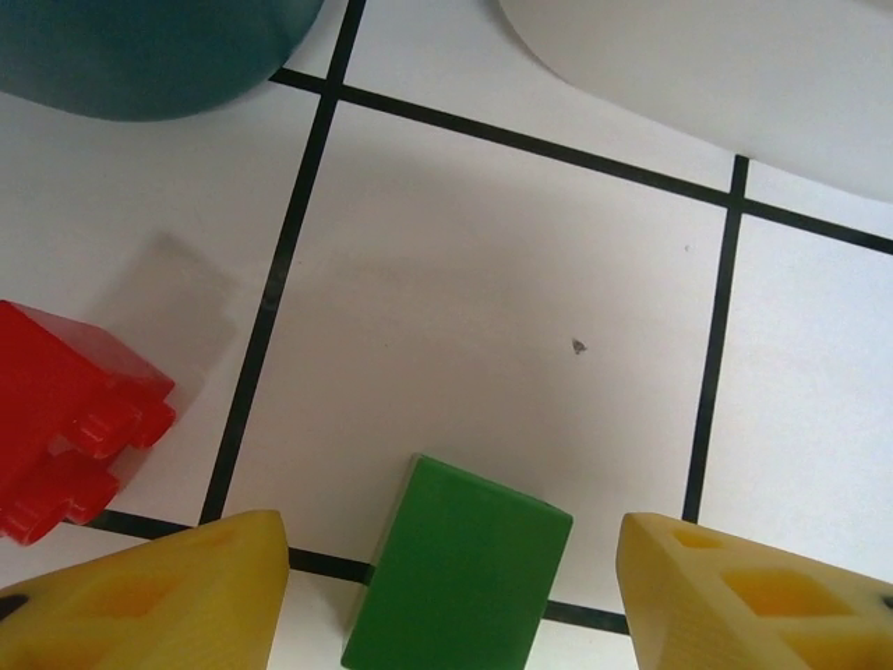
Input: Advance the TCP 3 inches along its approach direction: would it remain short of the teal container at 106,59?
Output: no
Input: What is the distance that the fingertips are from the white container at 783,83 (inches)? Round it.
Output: 4 inches
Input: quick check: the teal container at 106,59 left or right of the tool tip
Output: left
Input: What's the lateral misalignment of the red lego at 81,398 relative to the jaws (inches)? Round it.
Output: left: 2 inches
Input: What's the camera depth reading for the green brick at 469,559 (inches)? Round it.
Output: 4 inches
